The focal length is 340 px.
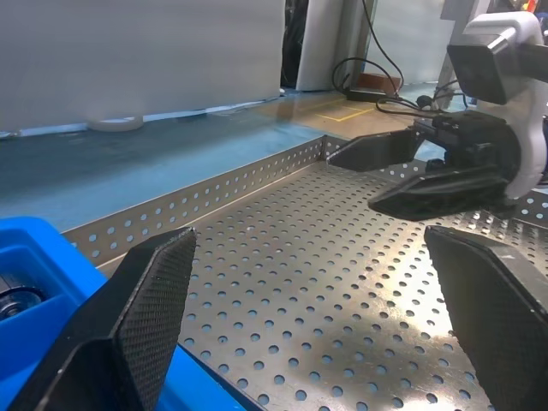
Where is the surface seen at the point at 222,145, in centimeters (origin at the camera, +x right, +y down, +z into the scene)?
(-8.3, -9.9, 55.3)

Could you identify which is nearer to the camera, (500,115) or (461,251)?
(461,251)

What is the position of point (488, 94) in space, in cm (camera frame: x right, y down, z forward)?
(13.7, -7.1, 21.0)

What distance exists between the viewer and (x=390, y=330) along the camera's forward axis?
22.5 cm

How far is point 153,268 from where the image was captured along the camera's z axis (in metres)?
0.075

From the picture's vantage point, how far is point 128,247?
0.285 metres

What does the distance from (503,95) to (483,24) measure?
46 millimetres

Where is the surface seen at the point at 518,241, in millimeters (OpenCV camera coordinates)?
(252, 37, 338)

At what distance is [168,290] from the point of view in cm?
8.1

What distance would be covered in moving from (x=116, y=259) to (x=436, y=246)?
0.825ft

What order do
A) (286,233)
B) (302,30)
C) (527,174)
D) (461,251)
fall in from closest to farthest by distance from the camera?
(461,251)
(527,174)
(286,233)
(302,30)

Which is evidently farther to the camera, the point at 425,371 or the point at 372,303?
the point at 372,303

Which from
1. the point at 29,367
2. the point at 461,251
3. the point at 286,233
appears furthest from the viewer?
the point at 286,233

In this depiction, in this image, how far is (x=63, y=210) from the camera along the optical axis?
33.4 cm

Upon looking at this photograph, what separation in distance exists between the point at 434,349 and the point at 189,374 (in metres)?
0.160

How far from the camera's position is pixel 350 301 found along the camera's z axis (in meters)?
0.248

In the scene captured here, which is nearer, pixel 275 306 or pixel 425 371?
pixel 425 371

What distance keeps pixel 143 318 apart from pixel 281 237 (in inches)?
10.06

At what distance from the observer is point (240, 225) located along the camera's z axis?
1.101 ft

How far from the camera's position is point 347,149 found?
0.269 m

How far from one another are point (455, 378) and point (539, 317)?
0.167m

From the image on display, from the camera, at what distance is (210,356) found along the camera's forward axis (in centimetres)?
19.8
